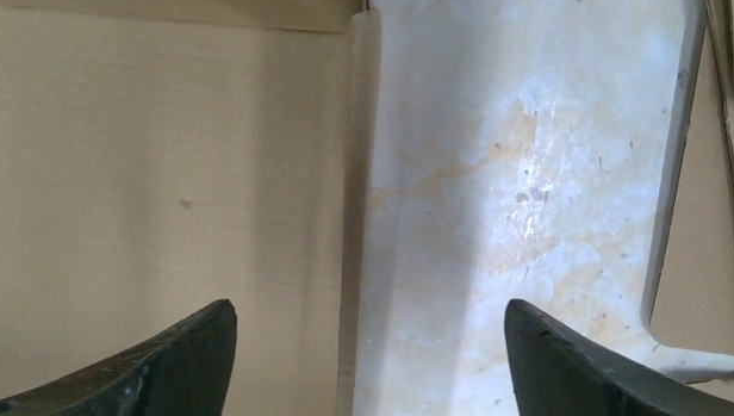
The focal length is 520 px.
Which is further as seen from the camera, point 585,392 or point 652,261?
point 652,261

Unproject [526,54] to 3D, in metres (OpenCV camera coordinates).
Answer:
(0.053, -0.050, 0.171)

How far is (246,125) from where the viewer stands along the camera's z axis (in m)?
0.183

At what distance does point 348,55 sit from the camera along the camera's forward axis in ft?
0.568

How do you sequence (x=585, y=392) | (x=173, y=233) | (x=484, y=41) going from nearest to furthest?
(x=585, y=392) < (x=484, y=41) < (x=173, y=233)

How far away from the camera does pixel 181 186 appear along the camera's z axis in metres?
0.190

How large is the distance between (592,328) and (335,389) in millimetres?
105

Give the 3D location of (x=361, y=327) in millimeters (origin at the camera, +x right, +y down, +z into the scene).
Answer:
(-2, 47, 199)

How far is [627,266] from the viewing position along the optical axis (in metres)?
0.186

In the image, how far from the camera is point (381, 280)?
194mm

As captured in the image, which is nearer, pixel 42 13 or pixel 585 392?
pixel 585 392

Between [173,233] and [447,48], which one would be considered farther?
[173,233]

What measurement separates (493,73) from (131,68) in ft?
0.403

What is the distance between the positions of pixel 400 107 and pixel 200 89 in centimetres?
6.9

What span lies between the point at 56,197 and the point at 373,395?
0.143 meters

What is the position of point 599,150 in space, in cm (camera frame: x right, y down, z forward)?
(8.1, -2.0, 17.7)

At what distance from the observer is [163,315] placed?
0.668 ft

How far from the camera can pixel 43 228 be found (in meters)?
0.198

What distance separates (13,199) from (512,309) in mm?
184

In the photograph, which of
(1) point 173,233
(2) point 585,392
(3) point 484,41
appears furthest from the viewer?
(1) point 173,233

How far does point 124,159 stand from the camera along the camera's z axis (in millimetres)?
189

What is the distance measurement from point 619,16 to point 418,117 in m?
0.072

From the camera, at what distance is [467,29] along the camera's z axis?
170 millimetres
